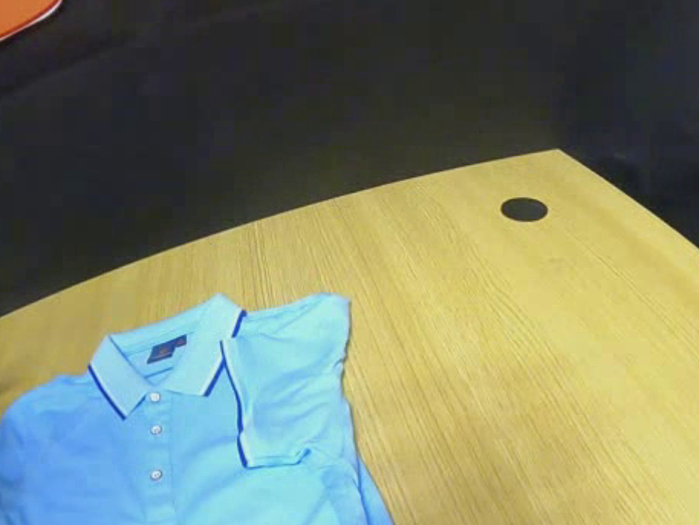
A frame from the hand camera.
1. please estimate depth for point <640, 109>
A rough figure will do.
Around 558 millimetres
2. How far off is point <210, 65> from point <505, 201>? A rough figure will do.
Around 368 millimetres
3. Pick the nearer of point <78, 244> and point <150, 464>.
Point <150, 464>
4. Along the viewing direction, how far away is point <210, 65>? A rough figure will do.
Around 447 millimetres
